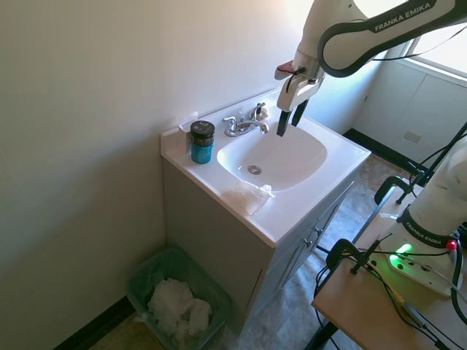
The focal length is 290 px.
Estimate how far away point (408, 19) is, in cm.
47.9
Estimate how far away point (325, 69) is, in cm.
58.9
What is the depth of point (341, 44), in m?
0.534
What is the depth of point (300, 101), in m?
0.742
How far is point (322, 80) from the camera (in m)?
0.793
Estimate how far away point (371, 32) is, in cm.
51.0
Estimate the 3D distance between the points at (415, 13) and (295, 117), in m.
0.401
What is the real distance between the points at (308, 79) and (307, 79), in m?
0.003
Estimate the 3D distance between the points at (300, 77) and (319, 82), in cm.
12.6
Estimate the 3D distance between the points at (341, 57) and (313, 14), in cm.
15.0
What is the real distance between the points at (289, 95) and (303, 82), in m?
0.049
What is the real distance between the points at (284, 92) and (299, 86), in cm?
3.7
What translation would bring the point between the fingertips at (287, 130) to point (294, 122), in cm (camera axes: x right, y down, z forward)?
2.5, -2.7, 1.9
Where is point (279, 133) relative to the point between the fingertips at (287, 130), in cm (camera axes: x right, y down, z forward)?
-2.9, 1.6, -3.6
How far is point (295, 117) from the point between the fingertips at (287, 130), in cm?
4.9
